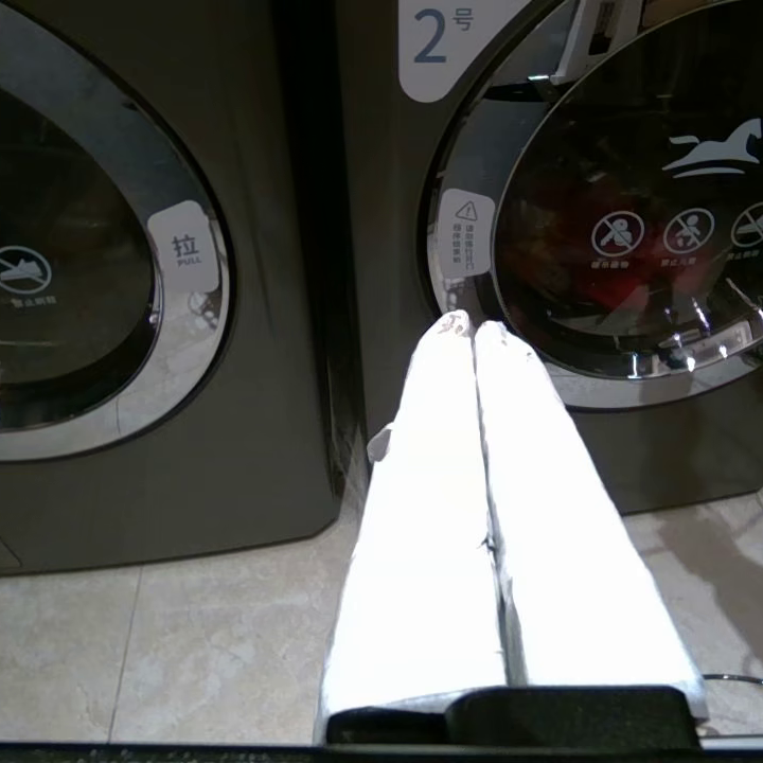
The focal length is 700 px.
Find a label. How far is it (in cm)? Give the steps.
Pixel: (179, 226)
Opposite edges: (158, 258), (214, 241)
Span in the image = √((214 - 158)² + (258 - 241)²) = 59 px
Real span ≈ 5.6 cm
Depth = focal length · real span / span in the image = 700 · 5.6 / 59 = 66.4 cm
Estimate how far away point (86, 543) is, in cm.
100.1
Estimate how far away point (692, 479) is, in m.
1.076
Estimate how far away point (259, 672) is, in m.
0.965
